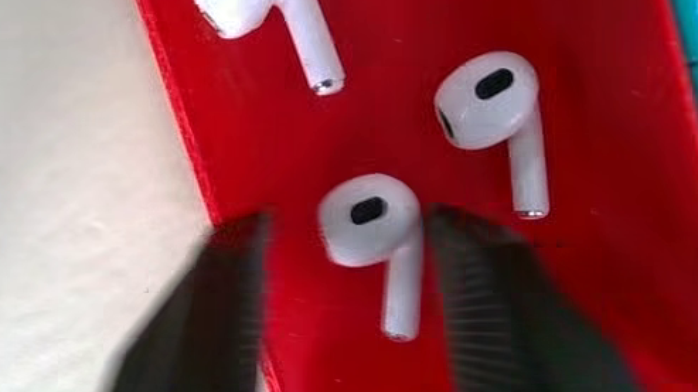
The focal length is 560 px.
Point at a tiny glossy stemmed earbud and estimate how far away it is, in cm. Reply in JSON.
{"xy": [368, 218], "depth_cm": 11.0}
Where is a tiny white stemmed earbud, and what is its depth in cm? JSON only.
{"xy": [486, 101], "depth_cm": 10.7}
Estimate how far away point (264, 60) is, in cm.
12.0
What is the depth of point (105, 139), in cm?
13.1
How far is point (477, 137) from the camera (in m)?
0.109
